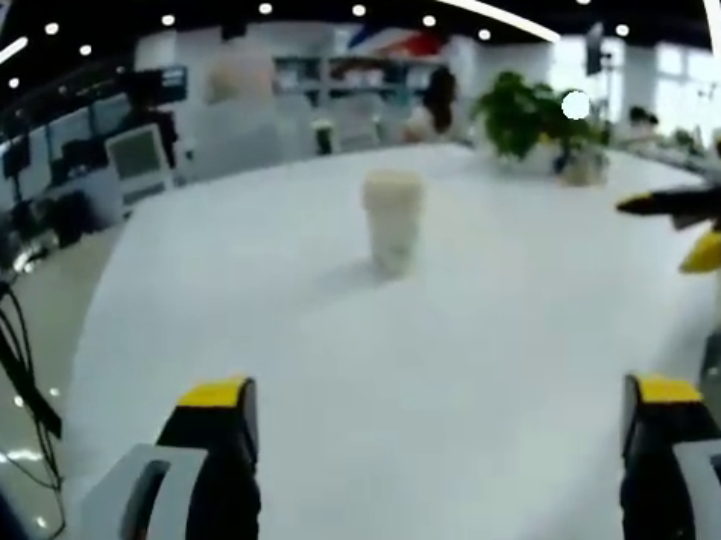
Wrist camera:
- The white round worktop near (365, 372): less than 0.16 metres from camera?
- no
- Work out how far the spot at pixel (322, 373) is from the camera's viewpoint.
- about 0.264 metres
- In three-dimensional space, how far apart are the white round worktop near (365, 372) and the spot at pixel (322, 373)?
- about 0.036 metres
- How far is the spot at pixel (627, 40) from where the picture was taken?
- about 2.839 metres
